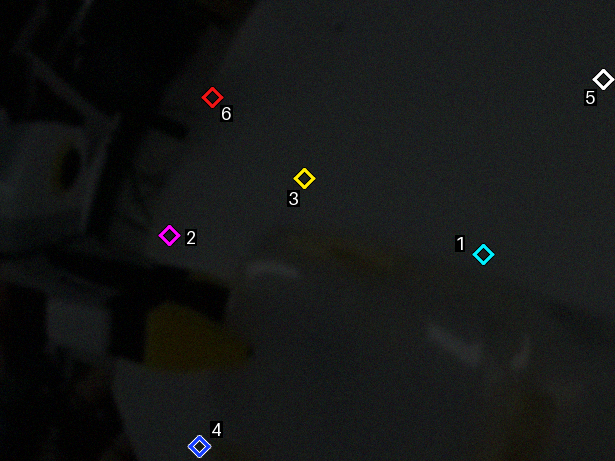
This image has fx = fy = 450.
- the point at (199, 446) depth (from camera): 40.7 centimeters
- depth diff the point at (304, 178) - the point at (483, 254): 18.1 centimeters
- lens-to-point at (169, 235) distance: 72.1 centimeters
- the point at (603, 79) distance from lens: 18.6 centimeters
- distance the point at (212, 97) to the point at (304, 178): 54.3 centimeters
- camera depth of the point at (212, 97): 85.2 centimeters
